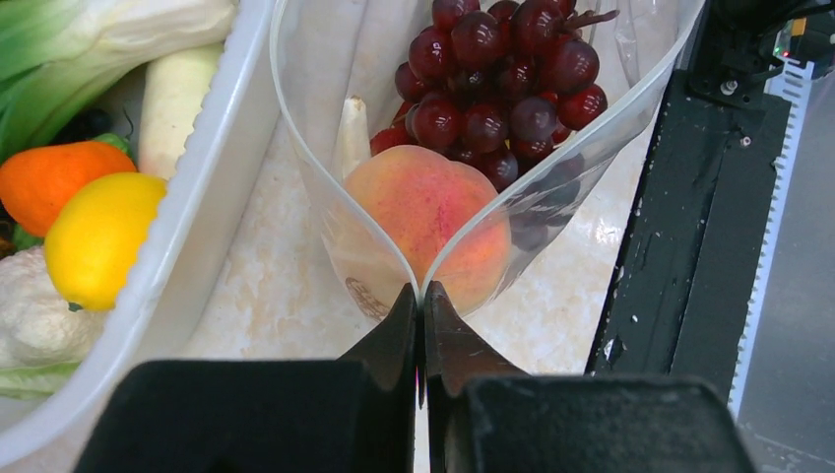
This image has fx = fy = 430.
**2 cm forward along the gripper axis — would that still leave it short of the peach? Write 1 for yes and 0 for no.**
1

**In this image, how far are the gripper's fingertips from the green leafy vegetable @ (x=27, y=383)?**
23.3 cm.

**sideways move needed to align with the peach?**
Left: 0.1 cm.

